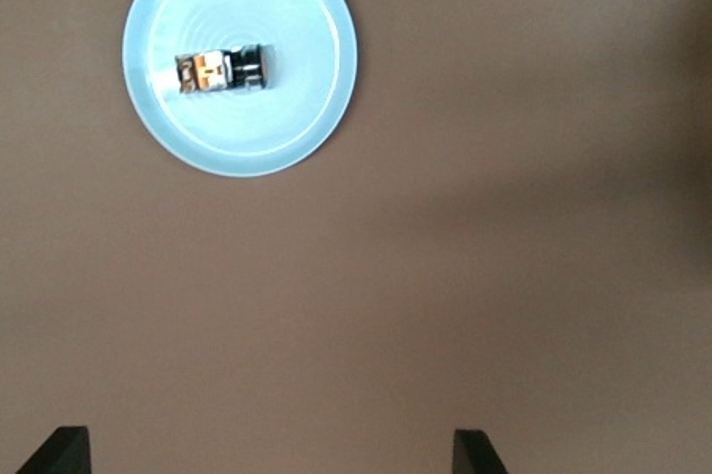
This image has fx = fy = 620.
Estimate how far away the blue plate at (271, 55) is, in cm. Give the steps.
True span ~ 18.4 cm
Opposite edges: (122, 55), (356, 55)
Span in pixels = 356 - 122 = 234 px
Distance = focal length * true span / span in pixels = 620 * 18.4 / 234 = 48.8 cm
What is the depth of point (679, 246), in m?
0.51
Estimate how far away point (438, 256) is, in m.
0.53
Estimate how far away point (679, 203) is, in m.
0.50
